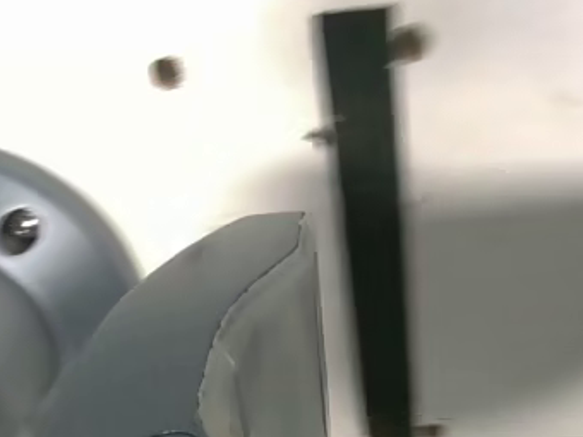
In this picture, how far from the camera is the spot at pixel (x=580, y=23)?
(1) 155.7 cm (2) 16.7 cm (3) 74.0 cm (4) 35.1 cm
2

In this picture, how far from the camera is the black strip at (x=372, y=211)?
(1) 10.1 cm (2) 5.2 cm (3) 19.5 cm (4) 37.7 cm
3

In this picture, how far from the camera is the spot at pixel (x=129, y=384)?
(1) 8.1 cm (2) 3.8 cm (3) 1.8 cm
1

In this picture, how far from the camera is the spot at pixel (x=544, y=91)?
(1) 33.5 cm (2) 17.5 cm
2

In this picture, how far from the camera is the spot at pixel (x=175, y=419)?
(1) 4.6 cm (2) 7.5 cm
2

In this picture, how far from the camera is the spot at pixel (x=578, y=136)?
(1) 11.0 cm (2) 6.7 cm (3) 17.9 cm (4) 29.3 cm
3

